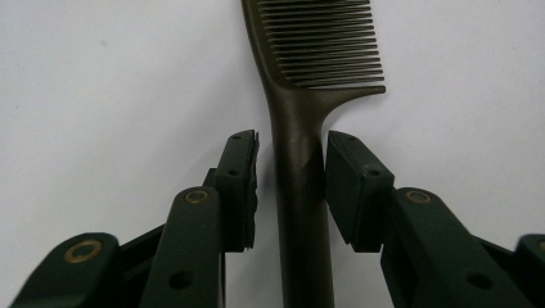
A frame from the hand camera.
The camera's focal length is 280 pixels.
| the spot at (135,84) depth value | 12.3 centimeters |
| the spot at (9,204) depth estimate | 12.6 centimeters |
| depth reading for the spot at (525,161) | 11.0 centimeters |
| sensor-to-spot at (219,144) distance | 11.9 centimeters |
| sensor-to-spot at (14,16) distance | 12.7 centimeters |
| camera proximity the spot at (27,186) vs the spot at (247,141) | The spot at (247,141) |
